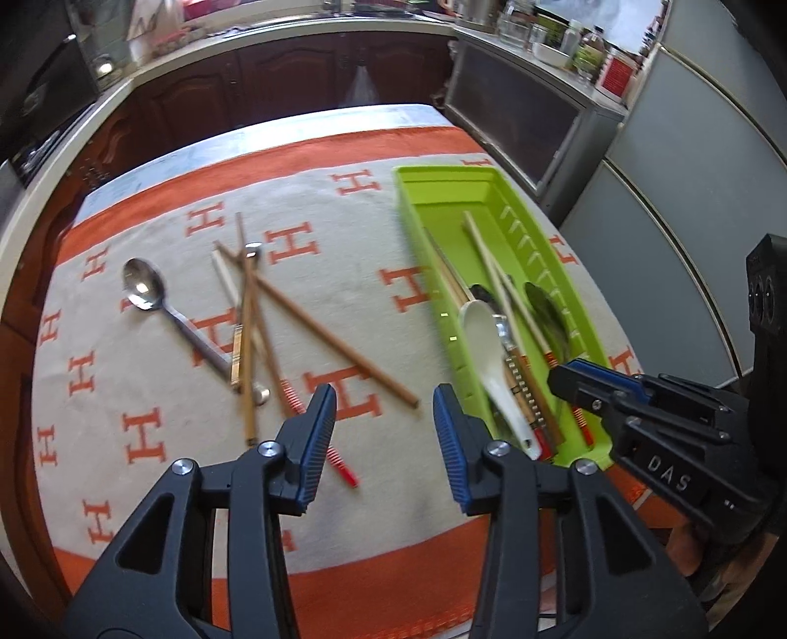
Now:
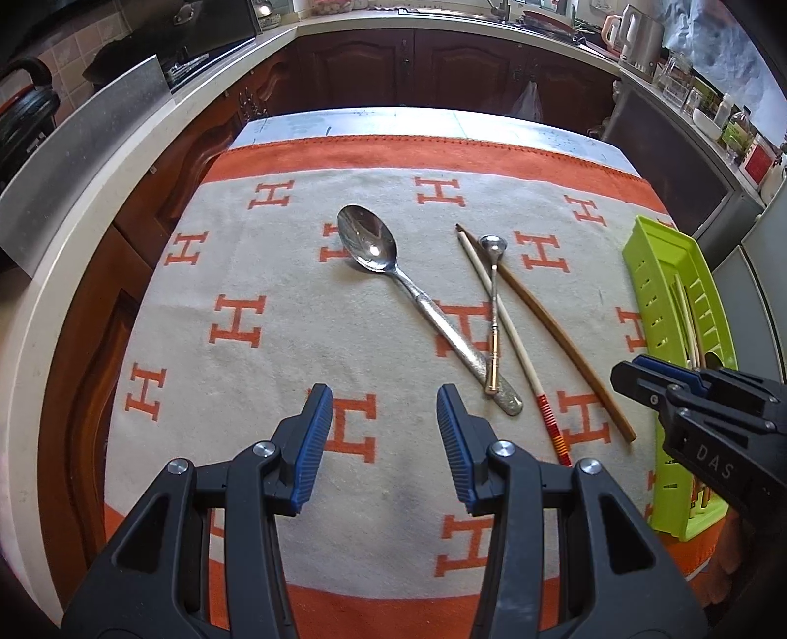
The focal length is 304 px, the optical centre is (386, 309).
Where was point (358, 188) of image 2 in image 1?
[148, 238]
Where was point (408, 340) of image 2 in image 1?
[174, 359]
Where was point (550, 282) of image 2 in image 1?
[296, 269]
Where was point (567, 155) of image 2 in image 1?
[351, 132]
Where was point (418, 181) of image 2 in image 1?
[191, 215]
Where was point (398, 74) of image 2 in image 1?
[229, 97]
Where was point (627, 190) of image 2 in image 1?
[424, 143]
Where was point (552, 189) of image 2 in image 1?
[318, 174]
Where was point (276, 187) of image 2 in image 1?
[98, 256]
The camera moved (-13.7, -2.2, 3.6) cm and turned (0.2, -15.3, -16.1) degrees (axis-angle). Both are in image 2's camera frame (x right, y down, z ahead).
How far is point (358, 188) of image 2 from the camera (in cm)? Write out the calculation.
Same point in image 1: (148, 238)
Lens distortion: too large to triangulate
Estimated depth ~ 28.8 cm
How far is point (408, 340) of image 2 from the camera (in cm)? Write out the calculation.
Same point in image 1: (174, 359)
Lens distortion: too large to triangulate
Estimated depth ~ 21.0 cm
